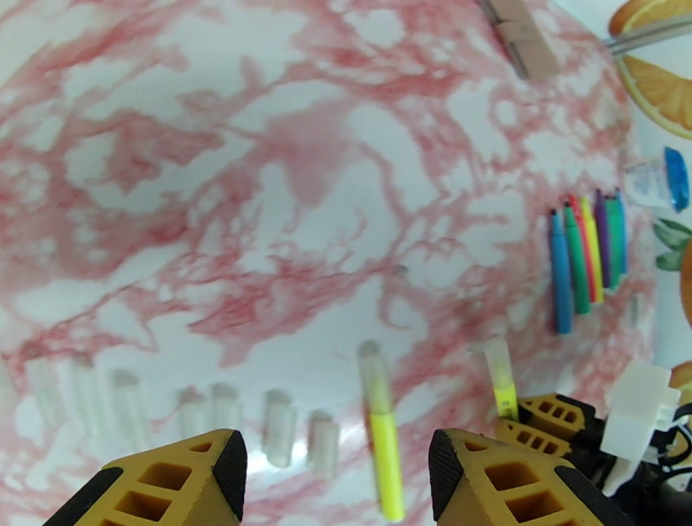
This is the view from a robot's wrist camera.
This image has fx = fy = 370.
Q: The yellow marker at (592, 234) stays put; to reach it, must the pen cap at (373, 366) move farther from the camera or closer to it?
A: farther
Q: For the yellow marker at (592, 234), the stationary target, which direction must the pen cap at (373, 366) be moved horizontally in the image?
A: right
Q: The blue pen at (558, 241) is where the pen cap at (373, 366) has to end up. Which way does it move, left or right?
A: right
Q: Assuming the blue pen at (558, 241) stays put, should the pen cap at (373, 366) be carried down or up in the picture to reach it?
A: up
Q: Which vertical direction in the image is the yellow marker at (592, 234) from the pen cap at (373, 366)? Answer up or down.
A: up
